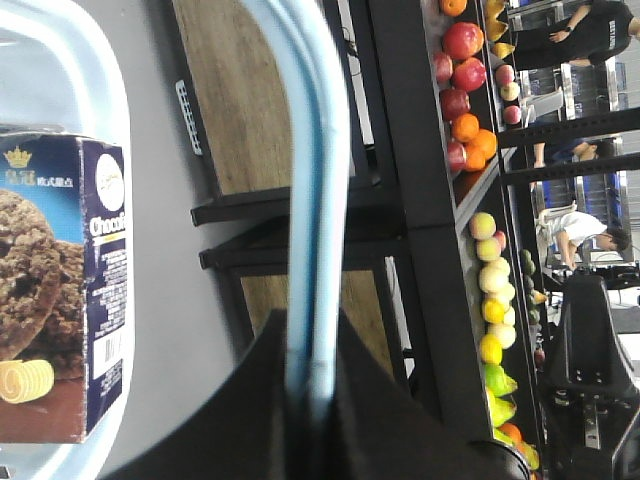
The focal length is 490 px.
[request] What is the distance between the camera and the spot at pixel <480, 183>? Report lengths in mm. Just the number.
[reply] 1297
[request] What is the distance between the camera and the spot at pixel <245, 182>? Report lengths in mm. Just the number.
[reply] 1309
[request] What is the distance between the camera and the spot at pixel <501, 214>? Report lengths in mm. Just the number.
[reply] 1585
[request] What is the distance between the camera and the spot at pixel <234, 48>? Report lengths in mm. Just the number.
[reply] 1219
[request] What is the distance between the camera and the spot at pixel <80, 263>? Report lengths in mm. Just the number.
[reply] 200
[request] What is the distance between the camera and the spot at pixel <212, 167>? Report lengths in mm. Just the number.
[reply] 1344
